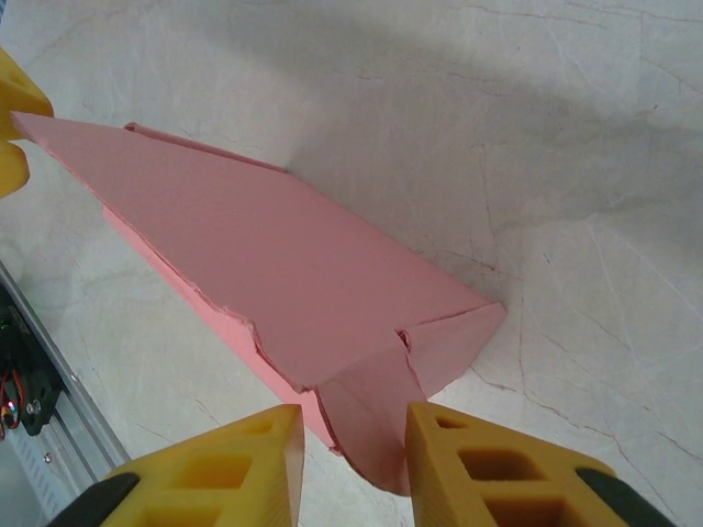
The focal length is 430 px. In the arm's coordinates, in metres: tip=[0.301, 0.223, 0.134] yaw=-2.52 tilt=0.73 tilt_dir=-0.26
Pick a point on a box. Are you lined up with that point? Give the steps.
Box: pixel (253, 253)
Going straight down, the gripper lands at: (353, 427)
Error right in the image ≈ -0.040 m
Error up in the image ≈ 0.041 m
Image right, in the arm's axes = (cos(yaw), sin(yaw)) = (cos(-2.52), sin(-2.52)) = (-0.813, -0.582)
Image up, in the arm's axes = (-sin(yaw), cos(yaw)) = (0.582, -0.813)
Move = error right · image right + error up · image up = -0.040 · (-0.813, -0.582) + 0.041 · (0.582, -0.813) = (0.056, -0.010) m
New position = tip + move = (0.301, 0.223) + (0.056, -0.010) = (0.357, 0.213) m
Distance to move = √(0.056² + (-0.010)²) = 0.057 m
Lined up (within 0.02 m)? 0.057 ≥ 0.02, so no
